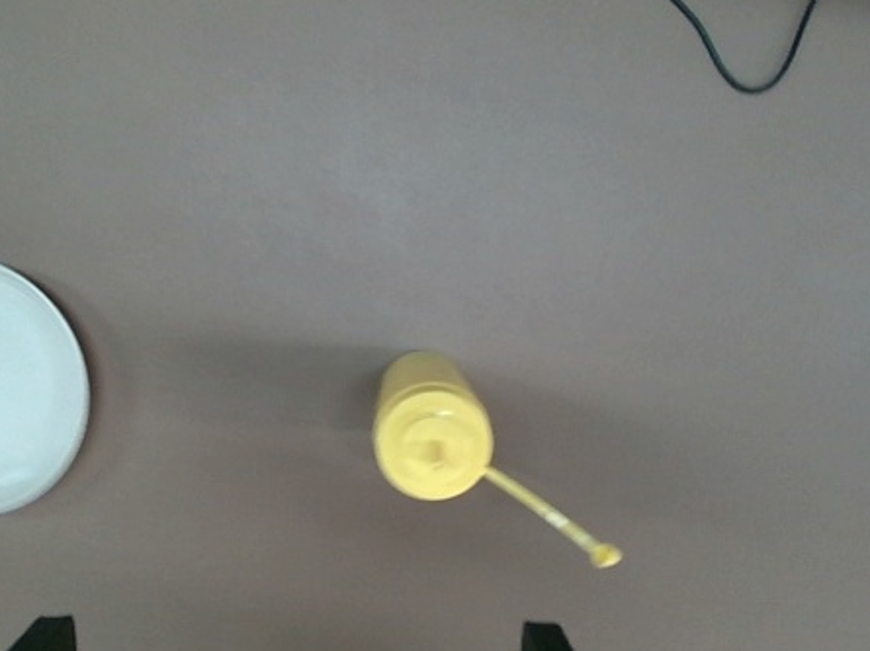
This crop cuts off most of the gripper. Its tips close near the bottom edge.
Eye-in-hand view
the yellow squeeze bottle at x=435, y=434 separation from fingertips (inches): 9.8
